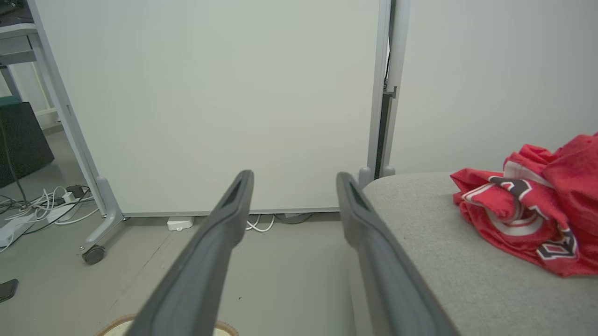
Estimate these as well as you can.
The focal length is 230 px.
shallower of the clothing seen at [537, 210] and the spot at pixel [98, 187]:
The clothing seen at [537, 210].
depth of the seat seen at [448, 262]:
0.27 metres.
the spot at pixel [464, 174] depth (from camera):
0.34 metres.
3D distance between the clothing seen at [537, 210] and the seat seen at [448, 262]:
0.11 metres.
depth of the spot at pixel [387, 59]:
0.64 metres.
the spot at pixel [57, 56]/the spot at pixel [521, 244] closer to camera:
The spot at pixel [521, 244].
